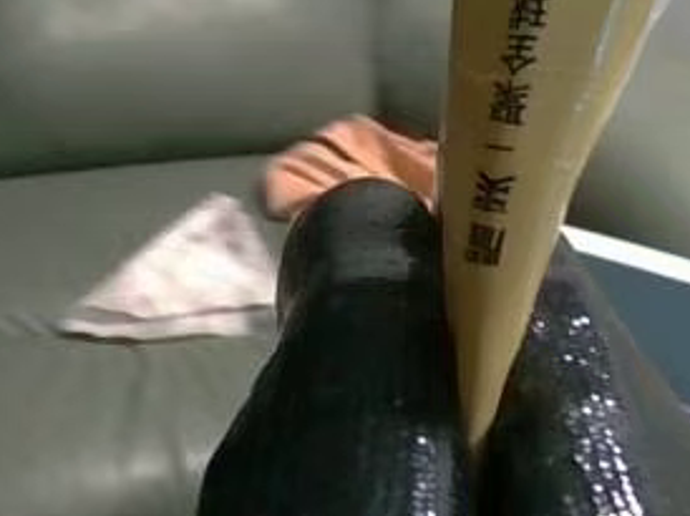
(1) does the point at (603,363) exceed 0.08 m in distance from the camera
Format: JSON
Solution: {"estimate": false}
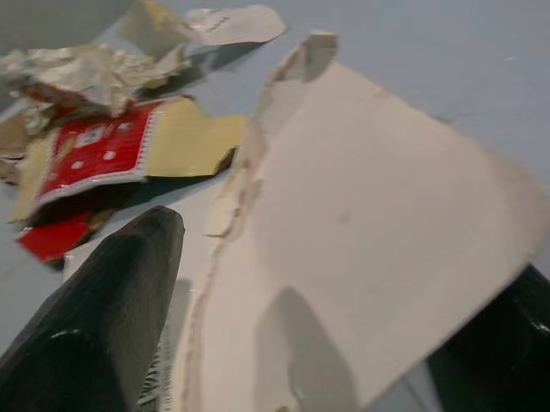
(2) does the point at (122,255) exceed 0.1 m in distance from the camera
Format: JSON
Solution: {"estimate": false}
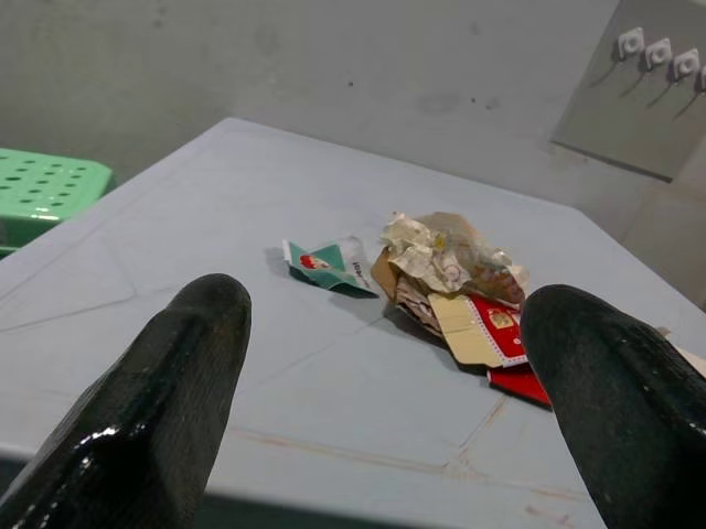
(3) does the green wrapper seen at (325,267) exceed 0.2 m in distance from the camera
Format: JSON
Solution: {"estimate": true}
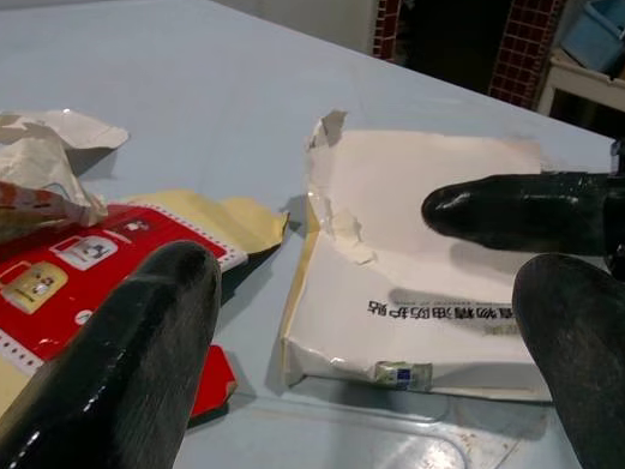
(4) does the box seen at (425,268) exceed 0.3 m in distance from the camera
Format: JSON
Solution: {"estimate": false}
